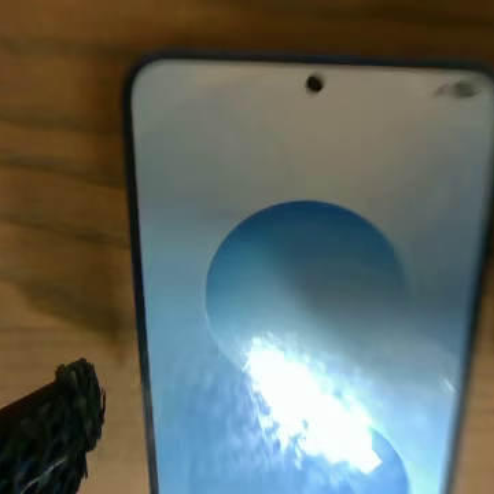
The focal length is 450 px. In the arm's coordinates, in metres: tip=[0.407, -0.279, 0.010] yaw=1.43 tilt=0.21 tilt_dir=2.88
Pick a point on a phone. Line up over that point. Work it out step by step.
Phone: pixel (312, 262)
Where the gripper would land: (304, 386)
Offset right in the picture ≈ 0.001 m
Offset up in the picture ≈ 0.029 m
Picture right, in the arm's axes = (cos(yaw), sin(yaw)) = (cos(1.43), sin(1.43)) = (0.140, 0.990)
Picture up, in the arm's axes = (-sin(yaw), cos(yaw)) = (-0.990, 0.140)
Move = offset right · picture right + offset up · picture up = 0.001 · (0.140, 0.990) + 0.029 · (-0.990, 0.140) = (-0.029, 0.005) m
Goal = tip + move = (0.407, -0.279) + (-0.029, 0.005) = (0.378, -0.274) m
Length of the move = √((-0.029)² + 0.005²) = 0.029 m
Lined up to begin with (within 0.02 m)? 0.029 ≥ 0.02, so no
